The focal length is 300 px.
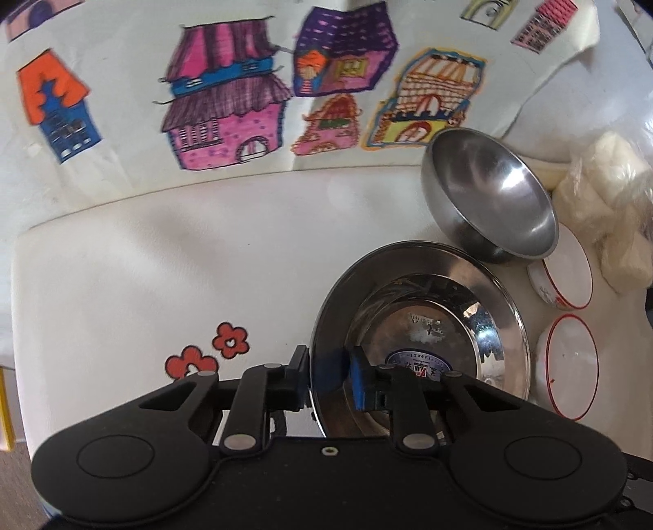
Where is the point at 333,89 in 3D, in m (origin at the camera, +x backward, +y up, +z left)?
(-0.162, 0.118, -0.002)

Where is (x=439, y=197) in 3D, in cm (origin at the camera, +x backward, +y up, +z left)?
(-18.6, 5.5, -7.2)

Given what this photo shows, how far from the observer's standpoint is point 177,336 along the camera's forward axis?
0.543 ft

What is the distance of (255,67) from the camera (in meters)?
0.132

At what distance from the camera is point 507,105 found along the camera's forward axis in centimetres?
19.8

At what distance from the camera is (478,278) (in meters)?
0.182

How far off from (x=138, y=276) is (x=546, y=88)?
1.172 feet

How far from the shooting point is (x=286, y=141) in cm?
19.6

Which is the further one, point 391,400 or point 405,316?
point 405,316

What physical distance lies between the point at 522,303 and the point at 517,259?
0.254ft

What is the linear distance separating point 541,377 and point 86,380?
1.012ft

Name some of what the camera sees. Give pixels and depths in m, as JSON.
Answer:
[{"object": "steel bowl", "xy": [490, 192], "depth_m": 0.222}, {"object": "steel plate", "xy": [502, 318], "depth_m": 0.181}]

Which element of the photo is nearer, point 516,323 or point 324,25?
point 324,25

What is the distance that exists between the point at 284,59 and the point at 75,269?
0.191 metres

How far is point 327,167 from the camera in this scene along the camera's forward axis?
0.229 metres

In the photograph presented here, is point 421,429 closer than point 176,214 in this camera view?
Yes

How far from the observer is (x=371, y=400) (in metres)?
0.096

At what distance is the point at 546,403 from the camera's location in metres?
0.171
